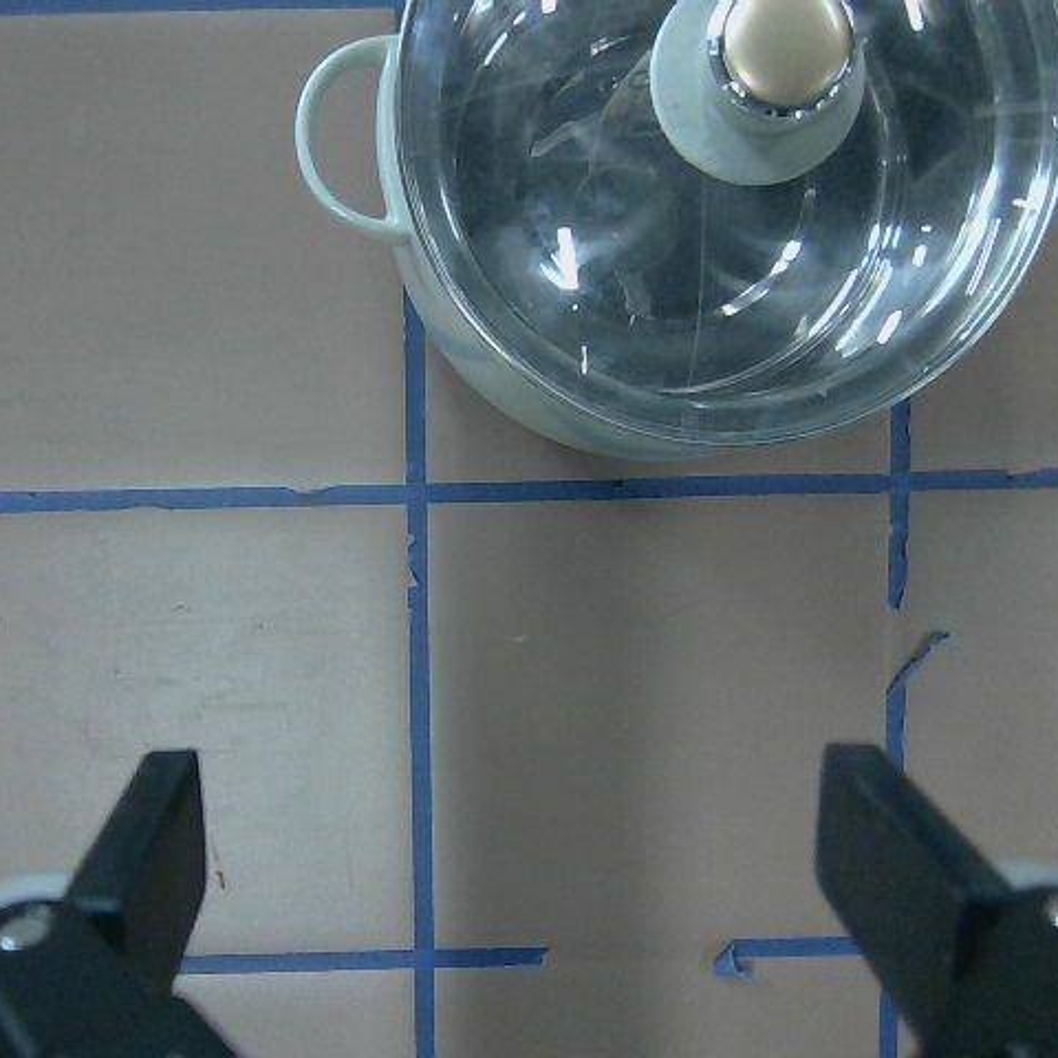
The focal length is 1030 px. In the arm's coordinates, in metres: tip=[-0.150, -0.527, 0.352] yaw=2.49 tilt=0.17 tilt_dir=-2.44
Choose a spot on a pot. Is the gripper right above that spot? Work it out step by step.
Pot: at (688, 225)
Where the gripper would land: (450, 574)
Gap right in the image: about 0.091 m
Gap up in the image: about 0.143 m
Image right, in the arm's axes = (cos(yaw), sin(yaw)) = (cos(2.49), sin(2.49)) = (-0.795, 0.606)
Image up, in the arm's axes = (-sin(yaw), cos(yaw)) = (-0.606, -0.795)
Move = gap right * image right + gap up * image up = 0.091 * (-0.795, 0.606) + 0.143 * (-0.606, -0.795) = (-0.159, -0.059) m
Goal = tip + move = (-0.150, -0.527) + (-0.159, -0.059) = (-0.309, -0.586) m
Length of the move = sqrt((-0.159)^2 + (-0.059)^2) = 0.170 m
Lined up (within 0.02 m)? 0.170 >= 0.02, so no
